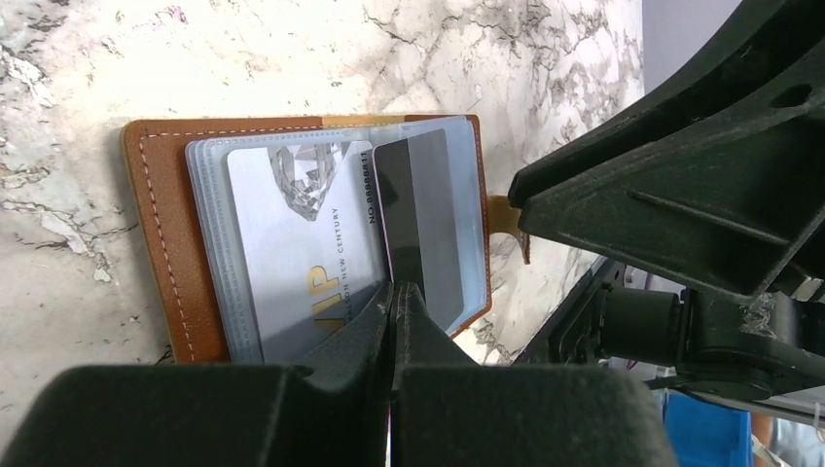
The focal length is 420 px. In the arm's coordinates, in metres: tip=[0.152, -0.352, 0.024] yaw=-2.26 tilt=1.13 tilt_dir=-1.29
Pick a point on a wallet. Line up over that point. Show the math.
Wallet: pixel (156, 138)
Spot straight below the gripper: (361, 286)
Offset right in the image ≈ -0.072 m
Offset up in the image ≈ 0.044 m
Image right, in the arm's axes = (cos(yaw), sin(yaw)) = (cos(-2.26), sin(-2.26)) = (-0.636, -0.772)
Image up, in the arm's axes = (-sin(yaw), cos(yaw)) = (0.772, -0.636)
Move = offset right · image right + offset up · image up = -0.072 · (-0.636, -0.772) + 0.044 · (0.772, -0.636) = (0.080, 0.028) m
Goal = tip + move = (0.152, -0.352) + (0.080, 0.028) = (0.232, -0.324) m
Length of the move = √(0.080² + 0.028²) = 0.085 m
Lined up to begin with (within 0.02 m)? 0.085 ≥ 0.02, so no
